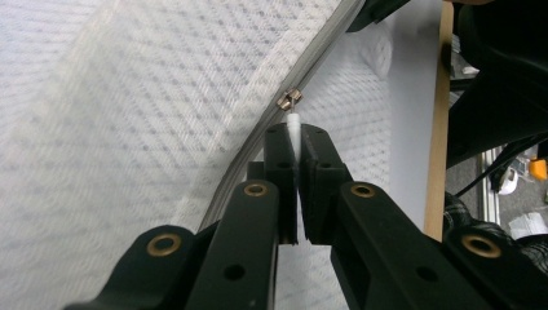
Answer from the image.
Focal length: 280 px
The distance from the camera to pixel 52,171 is 11.5 centimeters.
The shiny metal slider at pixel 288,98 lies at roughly 15.0 centimeters from the camera.
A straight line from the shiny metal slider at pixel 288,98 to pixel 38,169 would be 11.6 centimeters long.
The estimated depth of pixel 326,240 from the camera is 8.8 centimeters.
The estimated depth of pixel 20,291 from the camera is 9.7 centimeters.
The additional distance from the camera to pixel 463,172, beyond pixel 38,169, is 90.5 centimeters.
